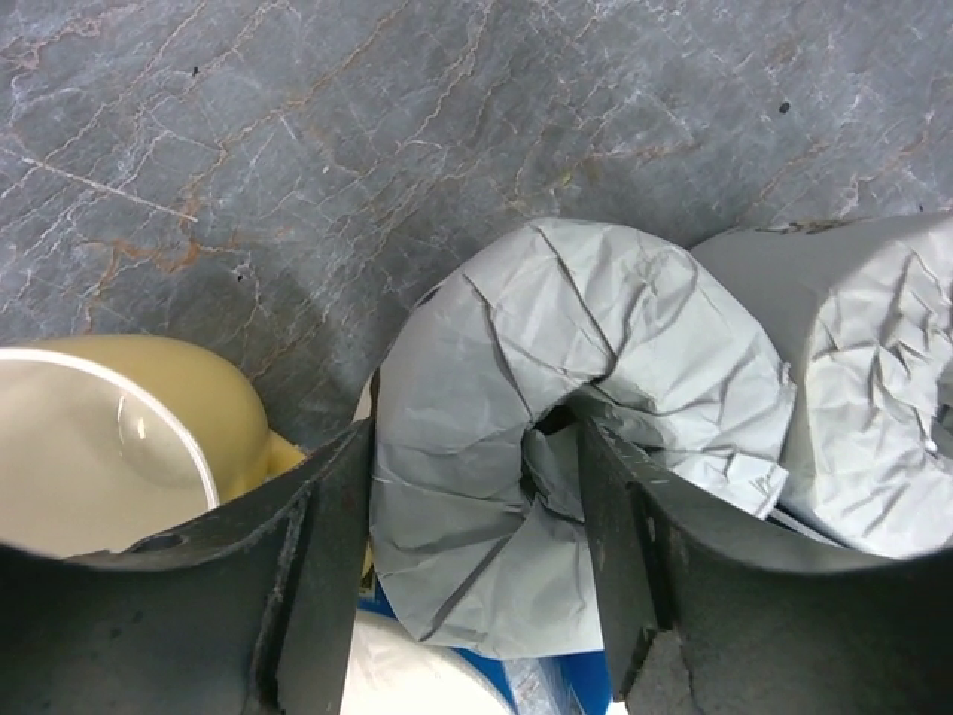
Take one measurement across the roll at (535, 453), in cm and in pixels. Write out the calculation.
True size ≈ 10.5 cm
Endpoints: (380, 578), (730, 297)
Apparent size = √((730 − 380)² + (578 − 297)²) = 449 px
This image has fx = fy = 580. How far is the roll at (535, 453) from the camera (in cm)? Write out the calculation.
Depth = focal length × true size ÷ apparent size = 580 × 10.5 ÷ 449 = 13.6 cm
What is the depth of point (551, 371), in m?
0.128
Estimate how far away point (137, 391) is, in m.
0.125
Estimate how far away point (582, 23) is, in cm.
23.3
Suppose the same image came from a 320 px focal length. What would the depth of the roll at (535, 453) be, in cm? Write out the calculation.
Depth = focal length × true size ÷ apparent size = 320 × 10.5 ÷ 449 = 7.5 cm
